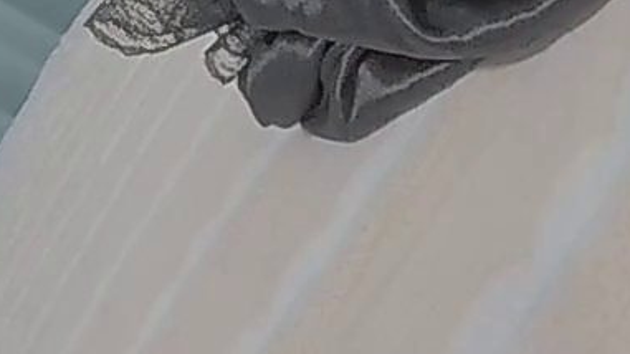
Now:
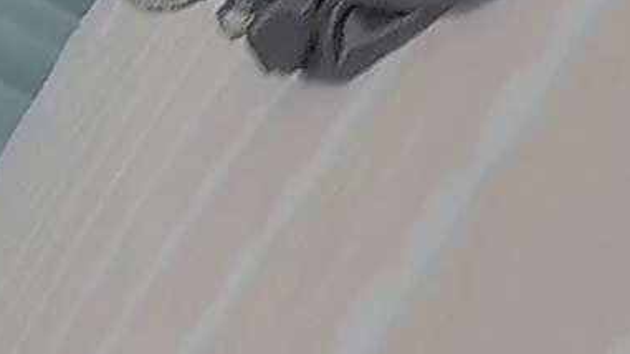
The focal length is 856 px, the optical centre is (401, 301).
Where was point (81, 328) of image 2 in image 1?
out of view
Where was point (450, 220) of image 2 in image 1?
[501, 338]
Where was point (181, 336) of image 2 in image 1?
out of view
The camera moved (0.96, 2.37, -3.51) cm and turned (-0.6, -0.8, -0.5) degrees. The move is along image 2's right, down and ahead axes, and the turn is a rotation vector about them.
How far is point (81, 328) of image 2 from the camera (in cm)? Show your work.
In image 1: out of view, so can't triangulate
Depth by eye ≈ 38.7 cm
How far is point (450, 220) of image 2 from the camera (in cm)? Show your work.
In image 1: (501, 338)
Lens distortion: small
Corrected for the turn = (501, 338) rotated by (0.6, 0.8, 0.5) degrees = (513, 330)
Disparity in y = 330 − 220 = 110 px
Pixels from centre = 330 − 301 = 29 px
Depth = (focal length × move down − pixels from centre × move ahead) / disparity = (856 × 2.37 − 29 × (-3.51)) / 110 = (2028.72 − (-101.79)) / 110 = 2130.51 / 110 = 19.4 cm
